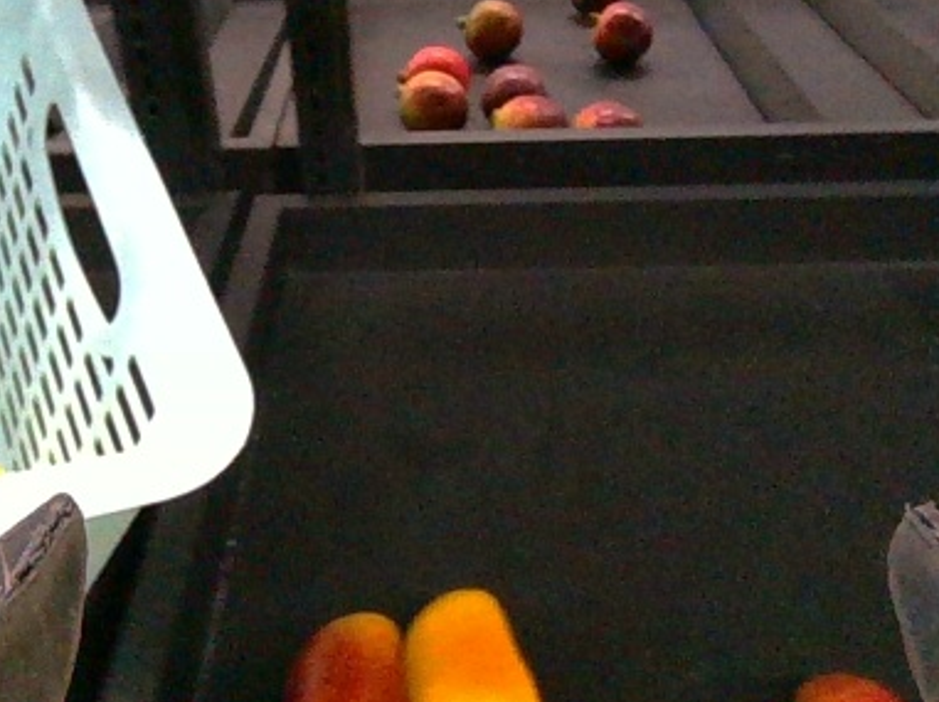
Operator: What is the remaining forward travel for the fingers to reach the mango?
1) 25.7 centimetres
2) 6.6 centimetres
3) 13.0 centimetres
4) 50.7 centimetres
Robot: 1
